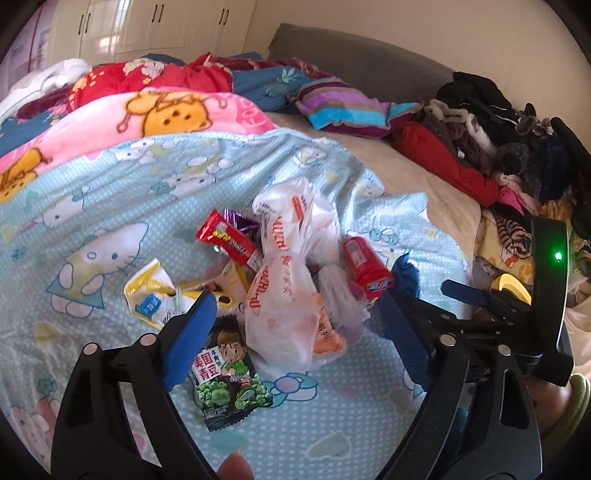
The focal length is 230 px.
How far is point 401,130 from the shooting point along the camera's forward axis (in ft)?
2.453

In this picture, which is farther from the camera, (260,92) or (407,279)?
(260,92)

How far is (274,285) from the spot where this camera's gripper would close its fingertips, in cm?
1.7

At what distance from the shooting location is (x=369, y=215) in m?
0.338

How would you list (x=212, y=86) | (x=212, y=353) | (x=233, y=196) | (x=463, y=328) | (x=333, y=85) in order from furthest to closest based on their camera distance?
(x=333, y=85), (x=212, y=86), (x=233, y=196), (x=212, y=353), (x=463, y=328)

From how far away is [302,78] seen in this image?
776 mm

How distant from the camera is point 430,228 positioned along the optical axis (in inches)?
14.09

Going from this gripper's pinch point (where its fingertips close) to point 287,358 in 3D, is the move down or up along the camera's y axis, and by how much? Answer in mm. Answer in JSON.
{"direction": "down", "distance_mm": 36}

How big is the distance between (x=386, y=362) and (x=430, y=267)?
0.576ft

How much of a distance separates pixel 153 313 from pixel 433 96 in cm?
165.6

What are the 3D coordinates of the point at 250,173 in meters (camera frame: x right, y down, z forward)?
(-0.065, -0.090, 0.320)

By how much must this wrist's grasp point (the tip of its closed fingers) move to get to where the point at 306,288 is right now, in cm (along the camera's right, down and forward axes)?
(0.7, 0.0, 1.4)

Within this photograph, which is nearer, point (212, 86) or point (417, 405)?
point (417, 405)

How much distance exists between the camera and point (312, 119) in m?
0.603

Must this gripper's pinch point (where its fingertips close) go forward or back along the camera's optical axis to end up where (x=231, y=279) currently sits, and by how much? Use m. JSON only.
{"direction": "forward", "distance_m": 0.058}

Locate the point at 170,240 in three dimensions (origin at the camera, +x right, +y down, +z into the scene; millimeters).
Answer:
(-133, 6, 216)

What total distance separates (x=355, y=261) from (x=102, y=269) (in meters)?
0.255

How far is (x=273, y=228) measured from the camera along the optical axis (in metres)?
0.182

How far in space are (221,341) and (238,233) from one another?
90mm

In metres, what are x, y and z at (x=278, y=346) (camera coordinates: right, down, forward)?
(-0.009, 0.063, 0.118)

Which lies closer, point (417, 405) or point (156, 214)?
point (417, 405)

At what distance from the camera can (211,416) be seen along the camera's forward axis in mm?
106

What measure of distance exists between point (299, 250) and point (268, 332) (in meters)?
0.073

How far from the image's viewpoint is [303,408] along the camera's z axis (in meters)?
0.133

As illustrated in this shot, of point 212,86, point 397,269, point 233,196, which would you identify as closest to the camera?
point 397,269

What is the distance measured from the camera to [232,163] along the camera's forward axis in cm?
34.4

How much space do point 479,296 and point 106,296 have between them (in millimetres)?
362
